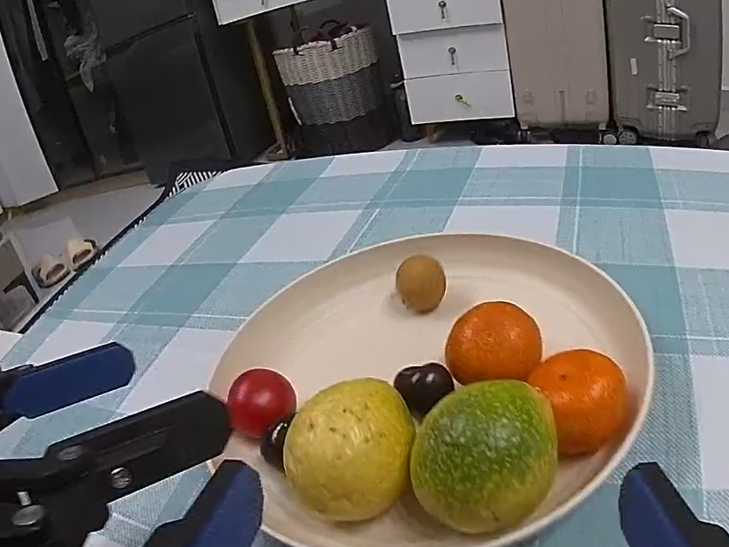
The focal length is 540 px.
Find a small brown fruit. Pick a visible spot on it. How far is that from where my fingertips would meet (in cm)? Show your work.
Where the fingertips would meet: pixel (445, 482), depth ~ 12.9 cm
Small brown fruit: pixel (418, 275), depth ~ 27.2 cm
Ahead = object depth - fingertip depth = 27.2 - 12.9 = 14.3 cm
Right of the fingertips ~ -1.3 cm
Down from the fingertips ~ -6.7 cm
Straight-line distance = sqrt(ahead**2 + right**2 + down**2) = sqrt(14.3**2 + (-1.3)**2 + (-6.7)**2) = 15.8 cm
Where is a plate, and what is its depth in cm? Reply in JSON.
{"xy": [340, 322], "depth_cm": 28.6}
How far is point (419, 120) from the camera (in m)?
1.659
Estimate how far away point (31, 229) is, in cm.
222.4
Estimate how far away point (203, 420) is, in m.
0.134
